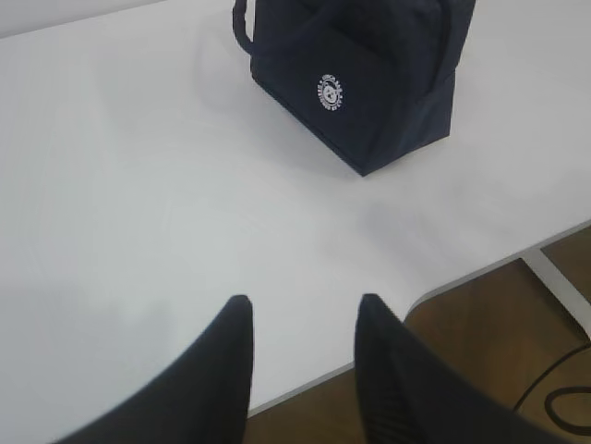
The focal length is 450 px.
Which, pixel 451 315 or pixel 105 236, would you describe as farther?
pixel 451 315

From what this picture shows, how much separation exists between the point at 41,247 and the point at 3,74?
29.9 cm

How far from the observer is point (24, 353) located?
1.181ft

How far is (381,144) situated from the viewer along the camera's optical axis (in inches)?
16.78

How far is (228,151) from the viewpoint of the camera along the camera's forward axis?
498 millimetres

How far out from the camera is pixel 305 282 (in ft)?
1.298

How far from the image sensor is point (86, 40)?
637mm

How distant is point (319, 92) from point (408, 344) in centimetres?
38.9

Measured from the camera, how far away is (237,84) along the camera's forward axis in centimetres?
57.1

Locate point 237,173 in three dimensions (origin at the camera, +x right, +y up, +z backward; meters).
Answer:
(-0.061, 0.035, -0.477)

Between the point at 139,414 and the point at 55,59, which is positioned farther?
the point at 55,59

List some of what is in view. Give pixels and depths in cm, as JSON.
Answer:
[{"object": "small round white logo", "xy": [330, 92], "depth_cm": 43.9}]

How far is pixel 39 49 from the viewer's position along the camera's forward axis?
0.622 m

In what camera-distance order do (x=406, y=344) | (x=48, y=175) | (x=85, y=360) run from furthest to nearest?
(x=48, y=175), (x=85, y=360), (x=406, y=344)

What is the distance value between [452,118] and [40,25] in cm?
58.1

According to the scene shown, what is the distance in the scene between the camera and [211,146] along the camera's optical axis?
0.502 meters

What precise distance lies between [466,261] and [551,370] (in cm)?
84.8

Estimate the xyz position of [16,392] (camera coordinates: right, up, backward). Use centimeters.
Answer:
(-20.8, -13.8, -34.1)
